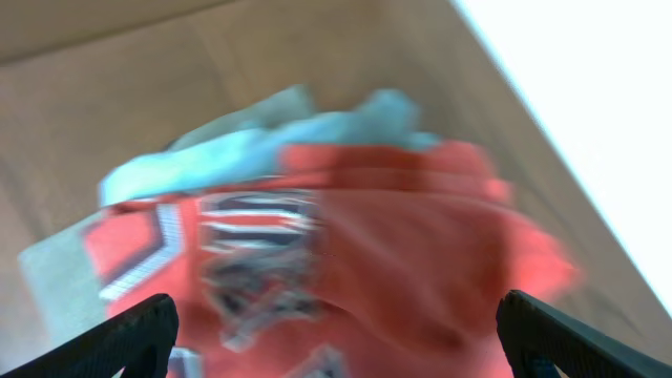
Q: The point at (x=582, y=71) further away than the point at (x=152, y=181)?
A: yes
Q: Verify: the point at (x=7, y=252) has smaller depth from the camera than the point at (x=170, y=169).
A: no
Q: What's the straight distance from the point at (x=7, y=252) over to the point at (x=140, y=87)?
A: Estimated: 16.3 centimeters.
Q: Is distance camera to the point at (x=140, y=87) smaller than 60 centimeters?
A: yes
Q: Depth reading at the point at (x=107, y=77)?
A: Roughly 30.0 centimeters.
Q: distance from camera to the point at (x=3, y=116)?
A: About 26.6 centimeters.
